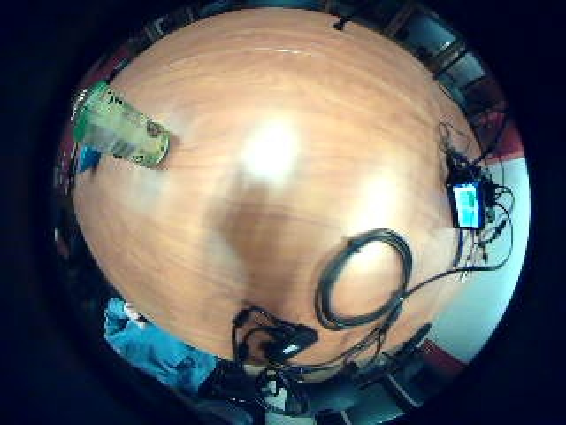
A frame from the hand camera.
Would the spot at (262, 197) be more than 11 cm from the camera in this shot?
Yes
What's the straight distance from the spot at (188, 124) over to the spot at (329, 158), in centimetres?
21.3 cm
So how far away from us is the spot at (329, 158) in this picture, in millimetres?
158 mm
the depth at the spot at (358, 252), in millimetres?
150 mm
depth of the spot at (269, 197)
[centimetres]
14.9 cm
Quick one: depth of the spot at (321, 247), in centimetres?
14.9 cm
